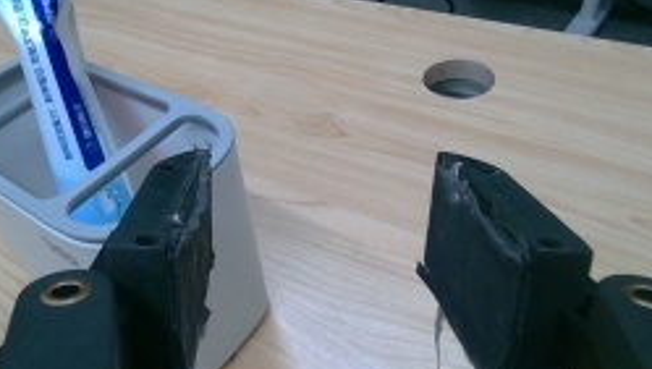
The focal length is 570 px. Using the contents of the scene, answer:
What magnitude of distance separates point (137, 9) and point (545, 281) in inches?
21.96

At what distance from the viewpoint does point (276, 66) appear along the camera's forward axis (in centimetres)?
45.4

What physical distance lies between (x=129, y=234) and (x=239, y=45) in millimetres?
432

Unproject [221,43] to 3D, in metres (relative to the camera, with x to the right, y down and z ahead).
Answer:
(-0.092, -0.124, 0.489)

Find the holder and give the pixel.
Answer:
[113, 205]

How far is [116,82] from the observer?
0.826 feet

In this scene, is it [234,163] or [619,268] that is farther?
[619,268]

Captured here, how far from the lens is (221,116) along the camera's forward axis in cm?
22.4

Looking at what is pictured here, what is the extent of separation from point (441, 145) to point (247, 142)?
0.129m

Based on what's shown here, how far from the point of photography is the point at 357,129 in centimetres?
39.0

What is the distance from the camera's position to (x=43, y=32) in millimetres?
215

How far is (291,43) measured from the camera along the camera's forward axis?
47.8 cm

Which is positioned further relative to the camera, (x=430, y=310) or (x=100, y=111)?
(x=430, y=310)

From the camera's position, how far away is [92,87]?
263mm

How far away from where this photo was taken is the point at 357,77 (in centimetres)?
43.4

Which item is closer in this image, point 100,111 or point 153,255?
point 153,255

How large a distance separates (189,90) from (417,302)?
25.4 cm

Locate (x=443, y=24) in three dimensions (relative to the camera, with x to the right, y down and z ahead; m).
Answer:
(0.096, -0.131, 0.475)
